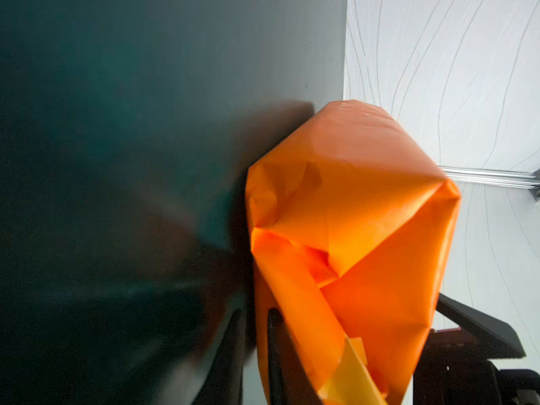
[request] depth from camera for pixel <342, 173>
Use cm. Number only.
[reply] 8.9
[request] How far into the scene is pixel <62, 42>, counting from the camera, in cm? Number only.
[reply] 3.4
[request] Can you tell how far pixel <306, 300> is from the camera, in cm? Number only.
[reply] 8.4
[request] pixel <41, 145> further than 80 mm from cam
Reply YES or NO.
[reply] NO
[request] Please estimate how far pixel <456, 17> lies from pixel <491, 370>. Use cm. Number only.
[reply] 54.8
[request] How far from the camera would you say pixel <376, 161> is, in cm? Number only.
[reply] 9.2
